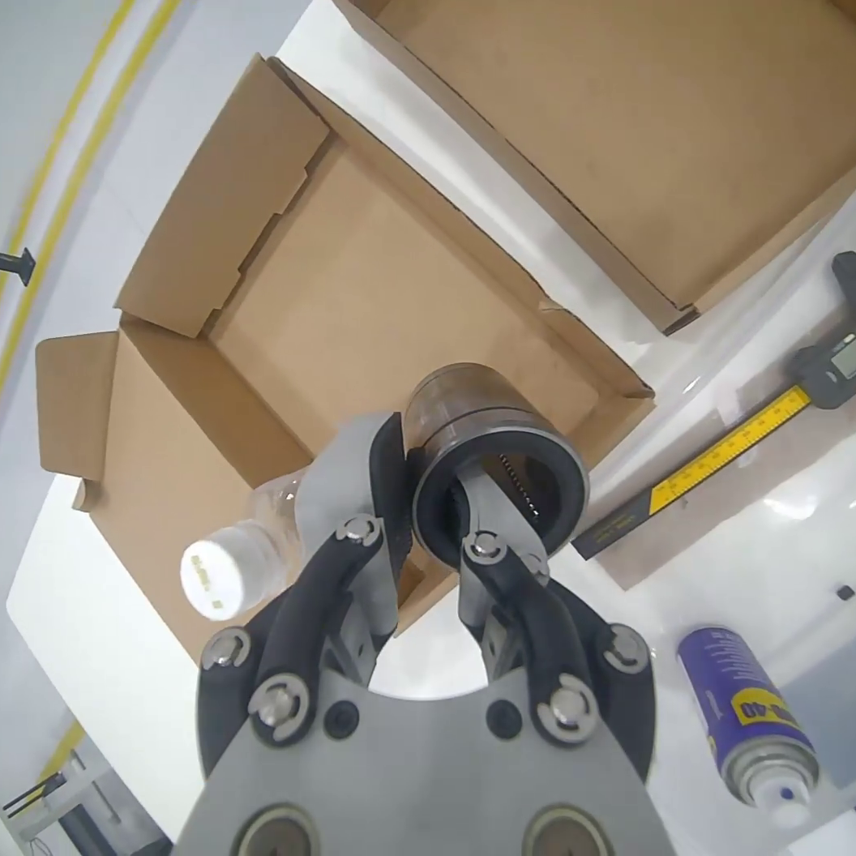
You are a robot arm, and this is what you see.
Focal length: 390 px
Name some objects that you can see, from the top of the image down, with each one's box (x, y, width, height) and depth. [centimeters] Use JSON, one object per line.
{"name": "open cardboard box", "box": [36, 60, 616, 597], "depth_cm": 30.7}
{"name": "clear plastic bottle", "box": [181, 468, 125, 153], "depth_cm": 12.5}
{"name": "blue spray can", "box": [678, 627, 142, 201], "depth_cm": 15.7}
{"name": "small black plastic part", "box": [486, 699, 37, 41], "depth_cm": 6.1}
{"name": "small black plastic part", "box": [323, 700, 37, 40], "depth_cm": 6.2}

